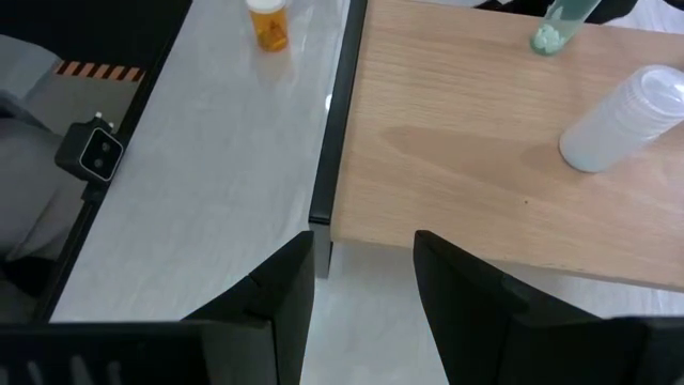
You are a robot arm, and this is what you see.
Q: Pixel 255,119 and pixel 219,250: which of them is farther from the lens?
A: Pixel 255,119
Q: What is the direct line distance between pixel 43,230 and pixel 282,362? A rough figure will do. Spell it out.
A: Seventy centimetres
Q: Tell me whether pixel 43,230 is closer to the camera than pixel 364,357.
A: No
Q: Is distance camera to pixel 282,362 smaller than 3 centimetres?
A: No
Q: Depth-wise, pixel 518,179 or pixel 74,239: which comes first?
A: Pixel 518,179
